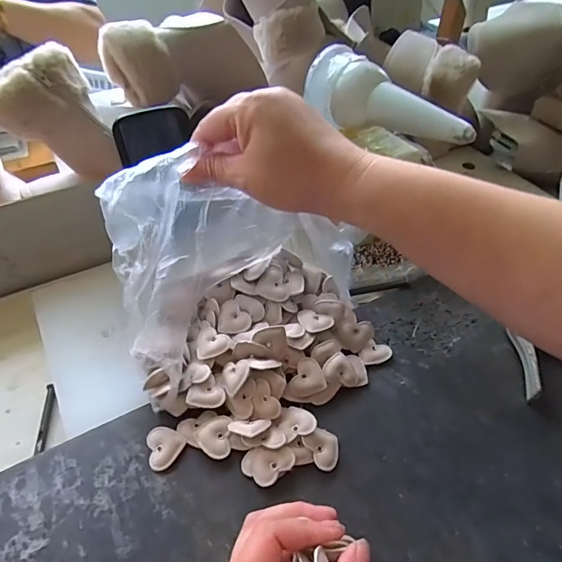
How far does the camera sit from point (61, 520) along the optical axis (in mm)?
316

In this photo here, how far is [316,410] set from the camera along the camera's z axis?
376mm

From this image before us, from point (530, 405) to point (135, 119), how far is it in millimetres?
474

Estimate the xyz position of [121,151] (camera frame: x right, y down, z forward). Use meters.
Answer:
(-0.172, -0.140, 0.468)

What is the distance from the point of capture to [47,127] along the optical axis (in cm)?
45.2

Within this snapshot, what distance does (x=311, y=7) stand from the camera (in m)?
0.568

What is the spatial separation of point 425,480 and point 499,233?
0.207 meters

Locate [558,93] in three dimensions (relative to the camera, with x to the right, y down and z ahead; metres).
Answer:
(0.420, -0.283, 0.653)

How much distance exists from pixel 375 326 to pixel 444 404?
0.322 feet

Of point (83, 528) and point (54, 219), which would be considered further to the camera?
point (54, 219)

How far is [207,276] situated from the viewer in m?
0.405

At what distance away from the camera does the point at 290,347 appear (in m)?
0.385

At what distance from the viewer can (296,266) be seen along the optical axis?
432mm

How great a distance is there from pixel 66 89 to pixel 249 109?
0.293 m

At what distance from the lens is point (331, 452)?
34.6 cm

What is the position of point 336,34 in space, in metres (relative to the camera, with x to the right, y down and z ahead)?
(0.080, -0.359, 0.629)

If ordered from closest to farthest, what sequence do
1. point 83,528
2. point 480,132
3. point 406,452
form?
point 83,528
point 406,452
point 480,132

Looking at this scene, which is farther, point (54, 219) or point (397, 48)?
point (397, 48)

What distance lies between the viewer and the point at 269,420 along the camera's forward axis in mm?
356

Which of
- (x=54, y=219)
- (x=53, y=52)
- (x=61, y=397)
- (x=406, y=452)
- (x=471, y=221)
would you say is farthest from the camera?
(x=54, y=219)

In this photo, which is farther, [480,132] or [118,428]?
[480,132]

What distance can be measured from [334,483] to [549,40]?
685 mm

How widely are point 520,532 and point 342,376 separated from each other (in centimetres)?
17.0
